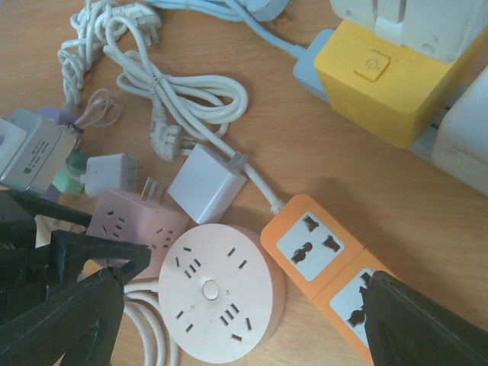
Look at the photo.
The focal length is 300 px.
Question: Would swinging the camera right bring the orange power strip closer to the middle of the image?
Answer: Yes.

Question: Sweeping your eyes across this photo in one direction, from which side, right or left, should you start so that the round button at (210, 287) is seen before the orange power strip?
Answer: Left.

